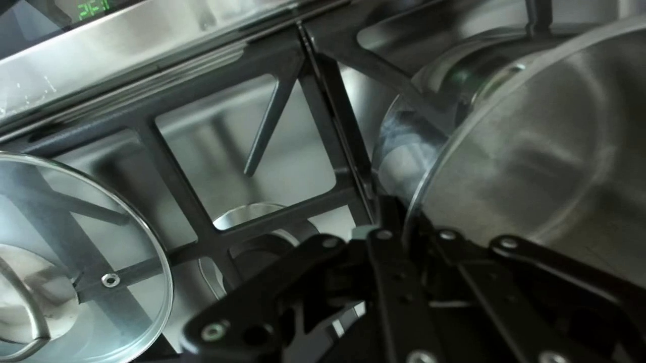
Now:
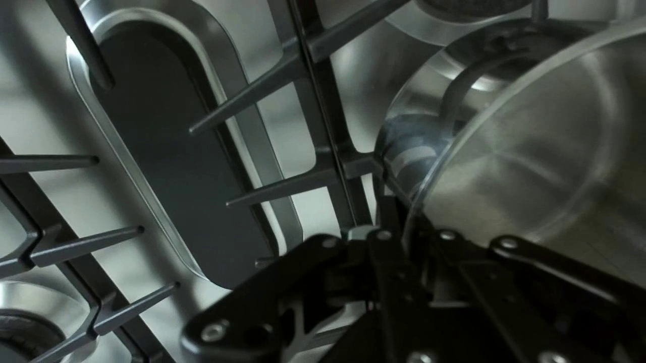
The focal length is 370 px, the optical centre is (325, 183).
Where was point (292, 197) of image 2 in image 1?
hidden
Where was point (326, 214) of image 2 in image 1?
hidden
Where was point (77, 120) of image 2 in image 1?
[201, 295]
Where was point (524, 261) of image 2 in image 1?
on the gripper
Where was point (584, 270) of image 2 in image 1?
on the gripper
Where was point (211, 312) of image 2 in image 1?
on the gripper
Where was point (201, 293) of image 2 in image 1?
out of view
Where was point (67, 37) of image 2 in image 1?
hidden
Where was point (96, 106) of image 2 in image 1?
[218, 287]
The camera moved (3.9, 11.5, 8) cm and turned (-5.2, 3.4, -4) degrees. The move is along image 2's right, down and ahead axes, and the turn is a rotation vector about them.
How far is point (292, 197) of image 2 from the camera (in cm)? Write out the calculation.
Match in image 1: hidden, so can't triangulate
Depth by eye: about 32.3 cm
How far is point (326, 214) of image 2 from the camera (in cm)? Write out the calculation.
Match in image 1: hidden, so can't triangulate
Depth by eye: about 33.5 cm
